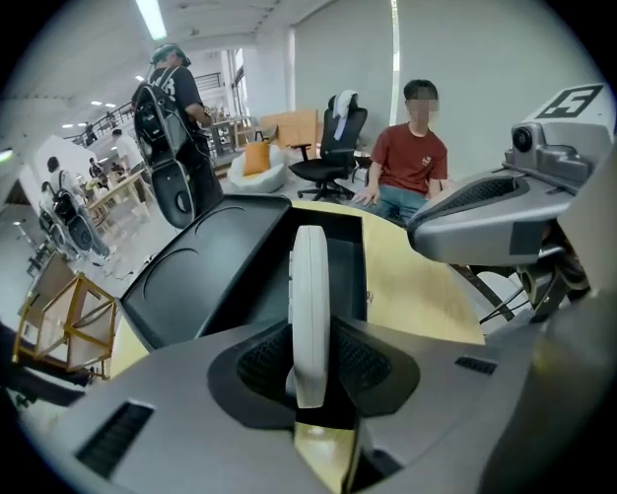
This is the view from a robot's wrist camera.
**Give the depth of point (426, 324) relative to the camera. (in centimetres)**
The camera is 16.3 cm from point (426, 324).

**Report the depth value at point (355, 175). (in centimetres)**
Close to 167.2 cm.

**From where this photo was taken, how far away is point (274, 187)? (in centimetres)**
Close to 204.8 cm.

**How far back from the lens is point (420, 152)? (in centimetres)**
74.6 cm.

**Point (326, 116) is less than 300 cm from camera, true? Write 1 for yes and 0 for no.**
1

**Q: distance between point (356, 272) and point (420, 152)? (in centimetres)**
~108.3 cm

